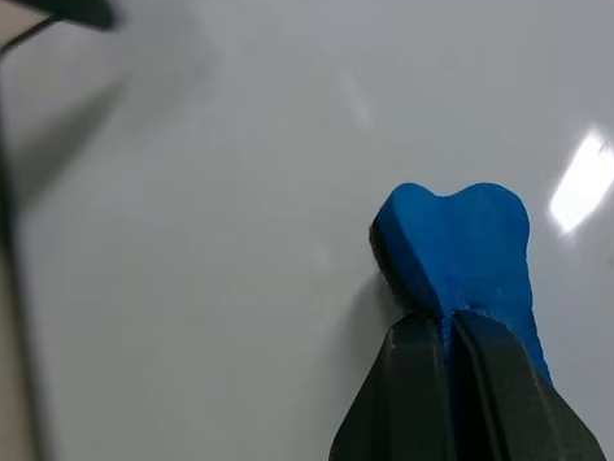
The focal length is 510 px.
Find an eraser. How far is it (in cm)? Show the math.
Pixel: (460, 253)
Endpoints: (400, 294), (529, 275)
Apparent span = √((529 - 400)² + (294 - 275)²) = 130 px
Real span ≈ 2.9 cm
Depth = focal length · real span / apparent span = 510 · 2.9 / 130 = 11.4 cm
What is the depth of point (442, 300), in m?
0.099
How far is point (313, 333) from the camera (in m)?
0.120
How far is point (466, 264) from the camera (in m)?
0.108
